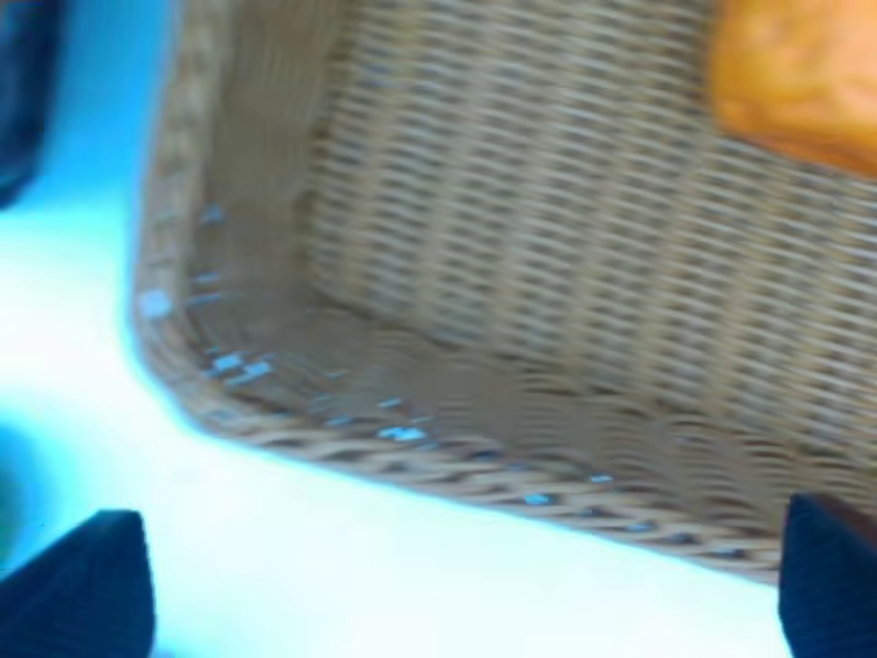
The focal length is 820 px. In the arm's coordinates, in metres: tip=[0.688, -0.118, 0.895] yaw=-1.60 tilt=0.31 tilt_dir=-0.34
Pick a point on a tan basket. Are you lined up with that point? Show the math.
Tan basket: pixel (463, 257)
Where the gripper would land: (414, 407)
Gap right in the picture ≈ 0.020 m
Gap up in the picture ≈ 0.042 m
Picture right, in the arm's axes = (cos(yaw), sin(yaw)) = (cos(-1.60), sin(-1.60)) = (-0.029, -1.000)
Picture up, in the arm's axes = (-sin(yaw), cos(yaw)) = (1.000, -0.029)
Move = gap right * picture right + gap up * picture up = 0.020 * (-0.029, -1.000) + 0.042 * (1.000, -0.029) = (0.041, -0.021) m
Goal = tip + move = (0.688, -0.118) + (0.041, -0.021) = (0.729, -0.139) m
Distance to move = sqrt(0.041^2 + (-0.021)^2) = 0.046 m
Lined up (within 0.02 m)? 0.046 >= 0.02, so no
